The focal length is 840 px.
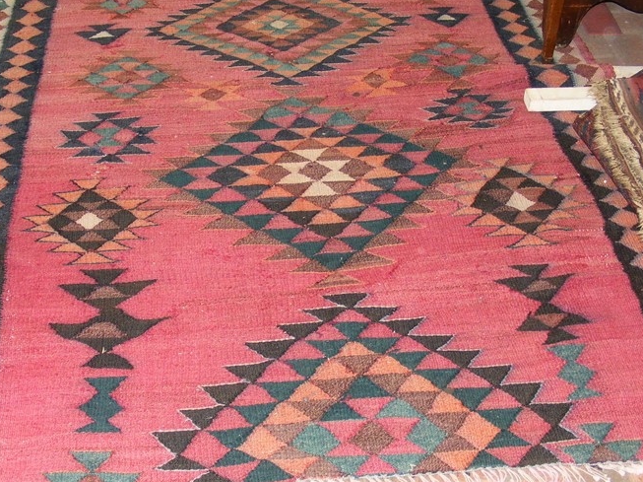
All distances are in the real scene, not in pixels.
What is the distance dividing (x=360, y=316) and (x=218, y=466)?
511mm

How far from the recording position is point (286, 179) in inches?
94.9

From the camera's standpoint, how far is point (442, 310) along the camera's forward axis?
6.67 feet

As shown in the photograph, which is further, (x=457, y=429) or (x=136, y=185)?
(x=136, y=185)

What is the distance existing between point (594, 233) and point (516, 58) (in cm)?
87

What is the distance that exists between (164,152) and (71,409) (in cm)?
93

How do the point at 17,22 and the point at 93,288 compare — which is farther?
the point at 17,22

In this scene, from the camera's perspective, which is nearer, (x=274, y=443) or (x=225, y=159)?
(x=274, y=443)

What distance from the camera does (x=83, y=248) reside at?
7.12 ft

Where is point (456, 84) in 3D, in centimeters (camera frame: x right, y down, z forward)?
(44, -51, 277)

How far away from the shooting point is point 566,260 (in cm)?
218

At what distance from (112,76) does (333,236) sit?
1052 mm

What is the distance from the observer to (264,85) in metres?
2.76

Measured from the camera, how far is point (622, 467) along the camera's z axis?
177 cm

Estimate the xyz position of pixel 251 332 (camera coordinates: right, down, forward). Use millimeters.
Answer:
(-164, 215, 1971)

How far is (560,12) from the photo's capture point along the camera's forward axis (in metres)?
2.77

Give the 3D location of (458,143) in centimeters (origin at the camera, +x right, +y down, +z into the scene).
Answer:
(41, -29, 254)

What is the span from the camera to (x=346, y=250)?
219cm

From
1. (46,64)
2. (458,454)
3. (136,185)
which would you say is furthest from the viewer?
(46,64)

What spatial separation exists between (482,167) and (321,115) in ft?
1.73

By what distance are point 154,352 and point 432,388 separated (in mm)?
637

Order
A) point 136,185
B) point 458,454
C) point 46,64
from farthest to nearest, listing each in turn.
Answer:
point 46,64 → point 136,185 → point 458,454

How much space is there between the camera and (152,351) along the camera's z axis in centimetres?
192
